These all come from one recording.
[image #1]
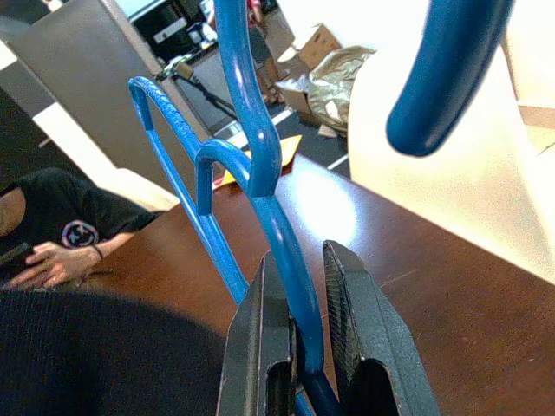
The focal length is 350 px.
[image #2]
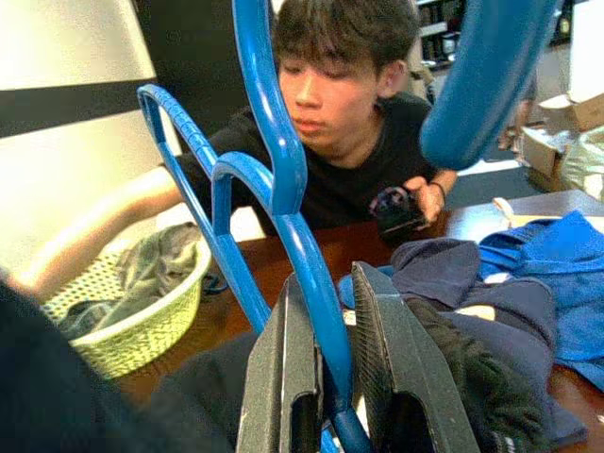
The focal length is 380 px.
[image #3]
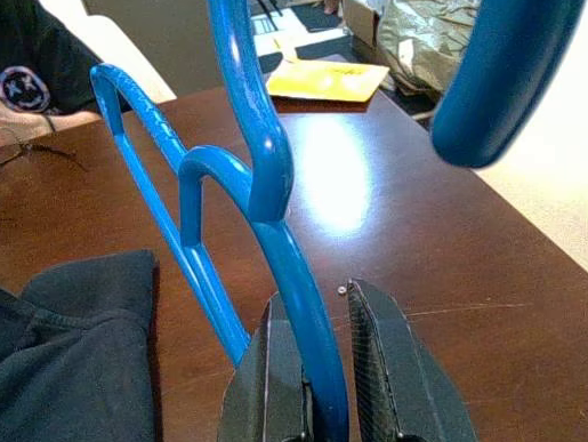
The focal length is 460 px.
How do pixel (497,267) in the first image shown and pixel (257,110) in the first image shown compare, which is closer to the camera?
pixel (257,110) in the first image shown
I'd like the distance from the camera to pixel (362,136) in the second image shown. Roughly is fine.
around 59 centimetres
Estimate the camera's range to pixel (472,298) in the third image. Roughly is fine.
around 29 centimetres
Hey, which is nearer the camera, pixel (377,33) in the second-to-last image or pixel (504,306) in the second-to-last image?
pixel (504,306) in the second-to-last image
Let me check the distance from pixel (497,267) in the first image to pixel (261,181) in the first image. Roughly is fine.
around 25 centimetres
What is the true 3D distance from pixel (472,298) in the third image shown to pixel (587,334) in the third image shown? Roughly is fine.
around 6 centimetres
